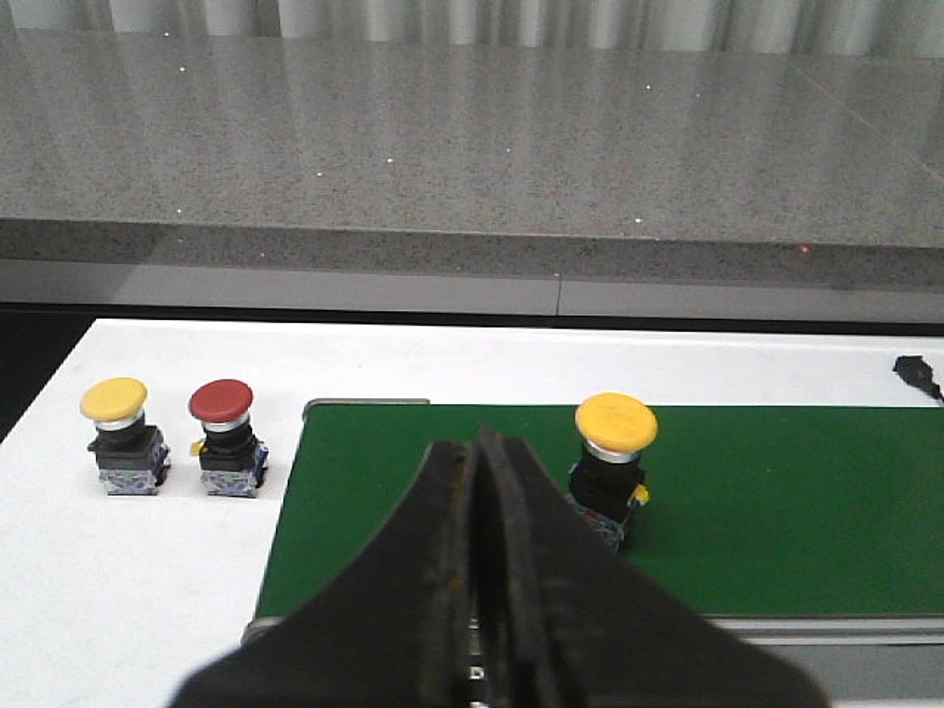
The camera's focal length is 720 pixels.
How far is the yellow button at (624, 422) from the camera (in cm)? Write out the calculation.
Actual size ~ 4.0 cm
Edges: (577, 422), (657, 422)
Apparent size = 657 - 577 = 80 px
Distance from the camera = focal length * actual size / apparent size = 720 * 4.0 / 80 = 36.0 cm
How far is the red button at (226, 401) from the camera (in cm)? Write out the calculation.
Actual size ~ 3.6 cm
Edges: (191, 401), (251, 401)
Apparent size = 251 - 191 = 60 px
Distance from the camera = focal length * actual size / apparent size = 720 * 3.6 / 60 = 43.2 cm
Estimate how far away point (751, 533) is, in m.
0.38
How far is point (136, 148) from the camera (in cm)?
73.2
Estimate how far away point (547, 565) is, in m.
0.08
